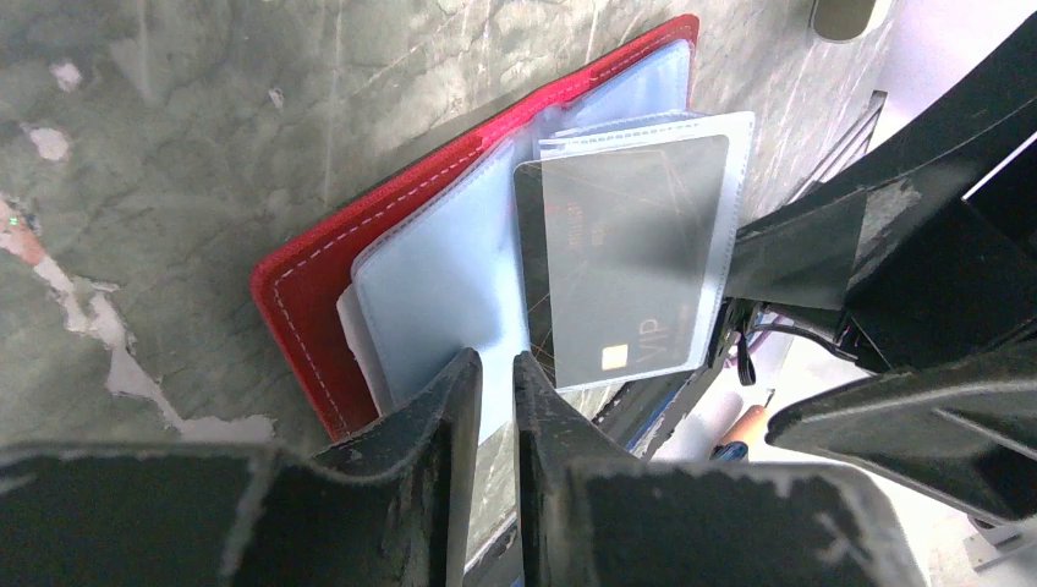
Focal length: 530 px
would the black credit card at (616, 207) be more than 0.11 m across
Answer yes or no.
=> no
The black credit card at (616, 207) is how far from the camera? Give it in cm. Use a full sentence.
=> The black credit card at (616, 207) lies at roughly 13.8 cm from the camera.
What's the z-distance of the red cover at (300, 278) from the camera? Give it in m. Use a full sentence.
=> From the viewpoint of this photo, the red cover at (300, 278) is 0.098 m away.
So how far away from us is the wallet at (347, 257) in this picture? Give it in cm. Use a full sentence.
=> Relative to the camera, the wallet at (347, 257) sits at a depth of 10.4 cm.
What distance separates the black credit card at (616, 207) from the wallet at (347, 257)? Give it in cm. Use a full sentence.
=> A string stretched from the black credit card at (616, 207) to the wallet at (347, 257) would measure 7.0 cm.
